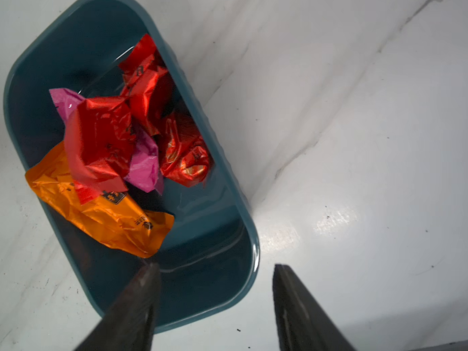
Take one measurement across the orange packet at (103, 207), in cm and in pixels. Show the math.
Actual size ~ 12.4 cm
Opposite edges: (38, 163), (160, 245)
Size in the image = sqrt((160 - 38)**2 + (245 - 163)**2) = 147 px
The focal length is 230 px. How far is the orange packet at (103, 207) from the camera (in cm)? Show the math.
Distance from the camera = focal length * actual size / size in the image = 230 * 12.4 / 147 = 19.4 cm
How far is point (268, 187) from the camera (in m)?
0.212
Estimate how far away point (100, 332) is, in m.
0.061
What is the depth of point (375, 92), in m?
0.183
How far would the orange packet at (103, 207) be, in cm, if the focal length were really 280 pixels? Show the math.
Distance from the camera = focal length * actual size / size in the image = 280 * 12.4 / 147 = 23.6 cm
